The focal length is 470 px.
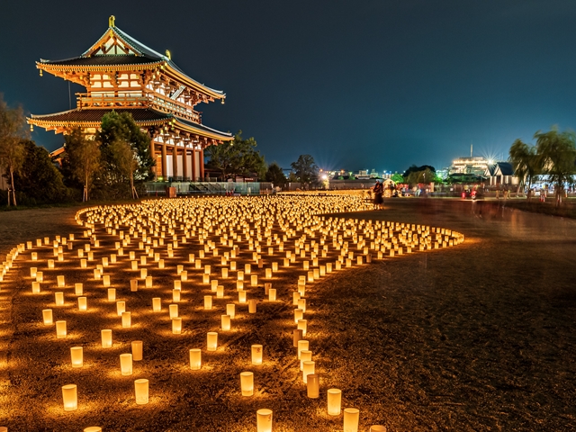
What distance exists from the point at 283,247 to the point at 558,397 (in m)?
7.60

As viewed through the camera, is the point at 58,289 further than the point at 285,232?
No

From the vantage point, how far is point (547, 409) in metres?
3.30

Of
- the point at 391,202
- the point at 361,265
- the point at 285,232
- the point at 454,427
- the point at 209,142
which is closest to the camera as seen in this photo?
the point at 454,427

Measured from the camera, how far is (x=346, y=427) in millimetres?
2817

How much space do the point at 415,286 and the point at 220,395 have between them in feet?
13.9

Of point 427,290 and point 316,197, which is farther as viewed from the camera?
point 316,197

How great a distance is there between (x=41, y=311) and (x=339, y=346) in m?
3.63

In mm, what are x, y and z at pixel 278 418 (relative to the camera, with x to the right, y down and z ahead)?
(-63, 1356, 3150)

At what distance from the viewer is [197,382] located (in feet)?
12.1

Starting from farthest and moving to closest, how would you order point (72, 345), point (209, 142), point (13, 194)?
point (209, 142), point (13, 194), point (72, 345)

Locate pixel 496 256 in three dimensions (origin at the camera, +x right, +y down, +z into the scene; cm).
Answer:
(430, 83, 974)

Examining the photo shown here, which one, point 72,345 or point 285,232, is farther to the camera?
point 285,232

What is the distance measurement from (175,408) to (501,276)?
6.09 metres

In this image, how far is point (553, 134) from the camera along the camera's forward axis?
26.3 m

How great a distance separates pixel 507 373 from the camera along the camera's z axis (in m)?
3.90

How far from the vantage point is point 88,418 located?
316 cm

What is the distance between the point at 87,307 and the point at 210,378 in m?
2.77

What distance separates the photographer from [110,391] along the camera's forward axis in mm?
3523

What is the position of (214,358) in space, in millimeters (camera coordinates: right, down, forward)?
(-653, 1270, 4194)

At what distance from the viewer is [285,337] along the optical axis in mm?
4762

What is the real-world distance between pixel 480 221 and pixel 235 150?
37.0 metres

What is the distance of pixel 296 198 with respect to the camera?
115ft
